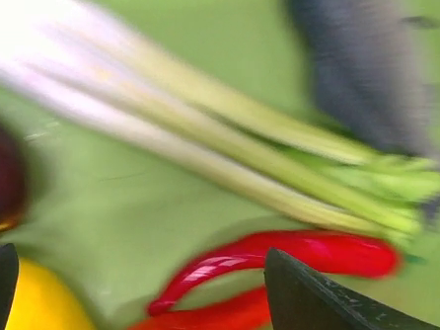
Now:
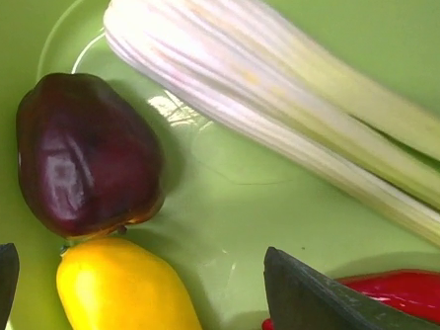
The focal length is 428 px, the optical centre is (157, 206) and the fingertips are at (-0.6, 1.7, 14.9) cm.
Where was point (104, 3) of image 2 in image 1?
out of view
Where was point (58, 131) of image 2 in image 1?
out of view
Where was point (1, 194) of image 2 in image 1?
out of view
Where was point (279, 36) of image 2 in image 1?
[122, 33]
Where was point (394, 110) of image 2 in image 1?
[222, 95]
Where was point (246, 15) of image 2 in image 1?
[90, 16]
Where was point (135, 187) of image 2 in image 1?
[5, 187]
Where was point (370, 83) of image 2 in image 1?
[200, 74]
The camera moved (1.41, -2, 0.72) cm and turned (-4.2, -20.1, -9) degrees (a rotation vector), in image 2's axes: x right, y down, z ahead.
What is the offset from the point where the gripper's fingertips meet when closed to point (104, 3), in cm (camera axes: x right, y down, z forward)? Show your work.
Match in image 1: out of view, so can't triangulate
Depth ≈ 22.4 cm
Right of the camera = (x - centre x) × depth / focal length = (104 - 157) × 22.4 / 428 = -2.8 cm
Down from the camera = (y - centre y) × depth / focal length = (3 - 206) × 22.4 / 428 = -10.6 cm
Offset = (right, down, depth) - fingertips = (-2.8, -10.6, 22.4) - (-0.6, 1.7, 14.9) = (-2.2, -12.3, 7.5) cm
Would closing now pinch that exact spot? no
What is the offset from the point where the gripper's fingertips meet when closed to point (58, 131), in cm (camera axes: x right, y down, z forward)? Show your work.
Match in image 1: out of view, so can't triangulate
Depth ≈ 18.6 cm
Right of the camera = (x - centre x) × depth / focal length = (58 - 157) × 18.6 / 428 = -4.3 cm
Down from the camera = (y - centre y) × depth / focal length = (131 - 206) × 18.6 / 428 = -3.3 cm
Offset = (right, down, depth) - fingertips = (-4.3, -3.3, 18.6) - (-0.6, 1.7, 14.9) = (-3.7, -5.0, 3.7) cm
Would closing now pinch that exact spot? no
